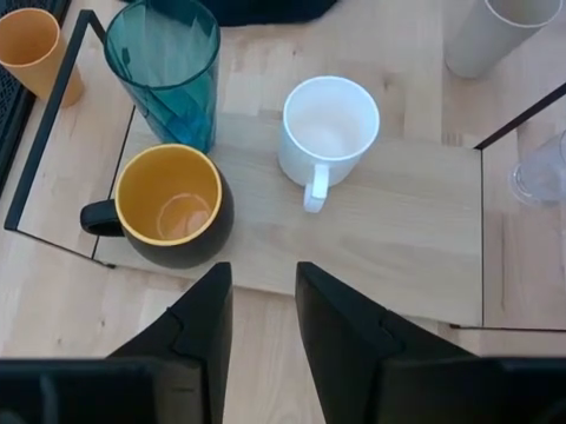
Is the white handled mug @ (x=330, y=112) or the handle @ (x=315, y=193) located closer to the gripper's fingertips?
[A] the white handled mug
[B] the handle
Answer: [B] the handle
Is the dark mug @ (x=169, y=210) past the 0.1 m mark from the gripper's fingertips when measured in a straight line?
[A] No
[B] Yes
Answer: [B] Yes
